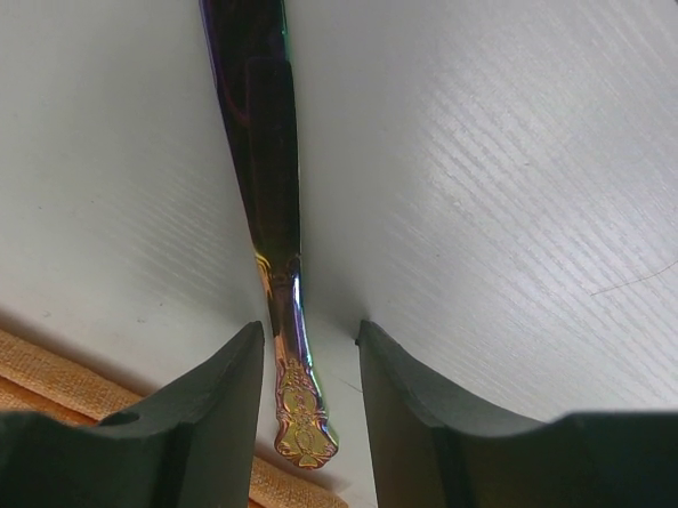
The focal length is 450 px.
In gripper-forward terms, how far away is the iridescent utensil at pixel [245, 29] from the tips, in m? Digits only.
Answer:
0.026
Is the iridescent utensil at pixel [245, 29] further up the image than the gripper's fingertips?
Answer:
yes
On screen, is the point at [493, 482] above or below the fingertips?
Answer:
below
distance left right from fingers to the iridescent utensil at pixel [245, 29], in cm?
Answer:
1.4 to the left
